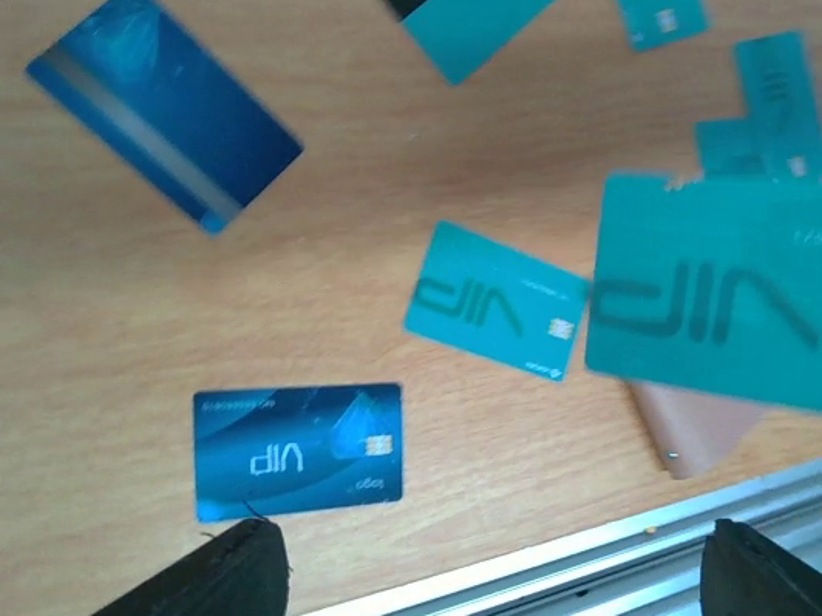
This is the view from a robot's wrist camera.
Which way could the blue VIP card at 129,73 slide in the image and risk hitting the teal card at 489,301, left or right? right
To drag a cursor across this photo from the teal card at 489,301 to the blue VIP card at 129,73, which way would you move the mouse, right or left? left
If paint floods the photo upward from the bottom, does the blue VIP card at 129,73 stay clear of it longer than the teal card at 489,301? yes
